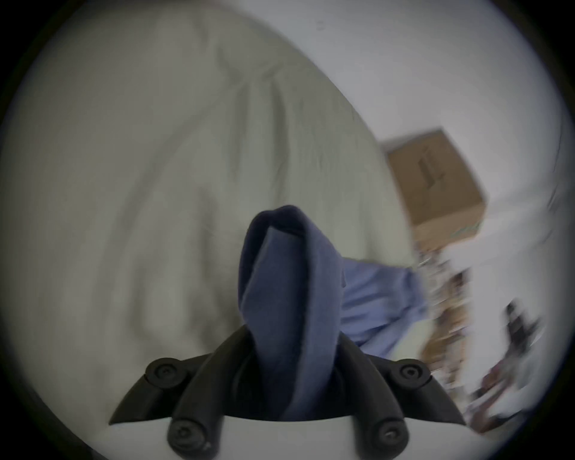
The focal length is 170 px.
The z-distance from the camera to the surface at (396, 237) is 47.7 centimetres.
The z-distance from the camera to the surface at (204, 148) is 12.4 centimetres.
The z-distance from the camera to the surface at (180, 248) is 9.9 centimetres.
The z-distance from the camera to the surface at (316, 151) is 25.6 centimetres.
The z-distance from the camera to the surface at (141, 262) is 7.9 centimetres.
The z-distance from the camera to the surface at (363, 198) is 34.3 centimetres.
